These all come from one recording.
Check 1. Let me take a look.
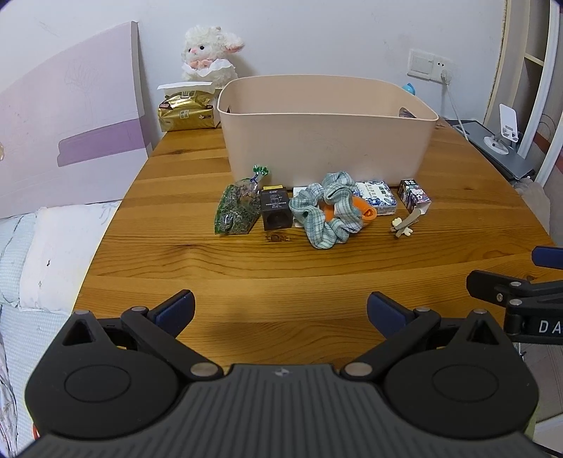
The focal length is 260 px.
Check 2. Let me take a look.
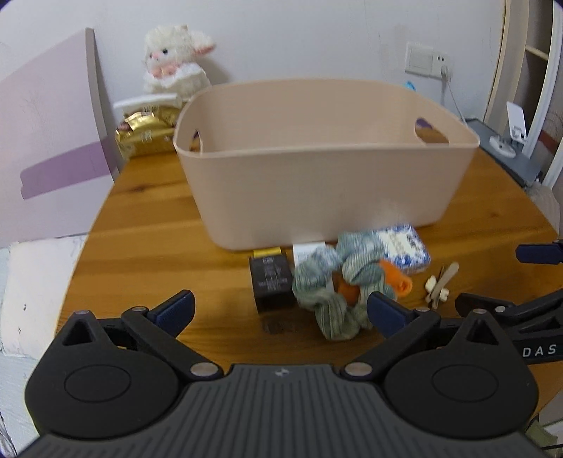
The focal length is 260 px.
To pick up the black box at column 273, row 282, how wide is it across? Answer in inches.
Approx. 1.2 inches.
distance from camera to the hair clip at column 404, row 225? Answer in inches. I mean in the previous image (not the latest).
Approx. 11.5 inches.
